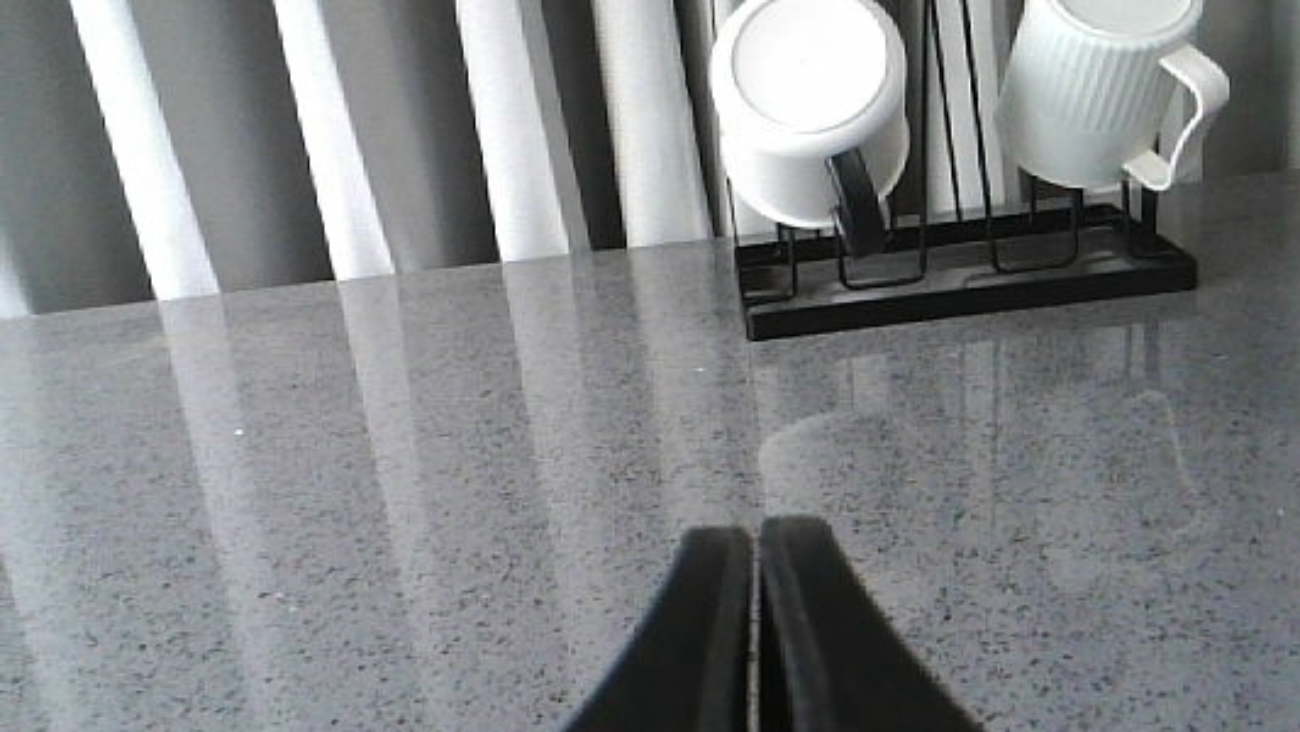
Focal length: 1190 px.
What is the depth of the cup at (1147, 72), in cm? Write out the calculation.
Actual size ≈ 9.9 cm
Edge pixels: (1016, 40), (1227, 92)
Size in pixels = sqrt((1227 - 1016)^2 + (92 - 40)^2) = 217 px
Distance from the camera = focal length * actual size / size in pixels = 1190 * 9.9 / 217 = 54.3 cm
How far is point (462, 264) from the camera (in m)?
0.809
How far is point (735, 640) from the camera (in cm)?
9.1
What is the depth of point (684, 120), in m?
0.770
